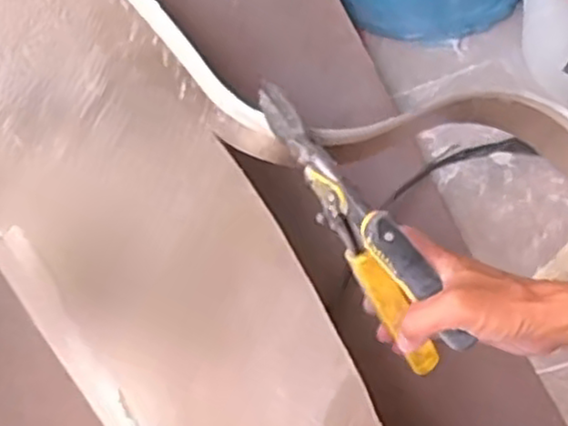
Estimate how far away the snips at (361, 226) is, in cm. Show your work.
Edge pixels: (264, 83), (439, 358)
True span: about 23.6 cm
Apparent span = sqrt((439 - 264)^2 + (358 - 83)^2) = 326 px
Focal length: about 720 px
Depth = focal length * true span / apparent span = 720 * 23.6 / 326 = 52.1 cm
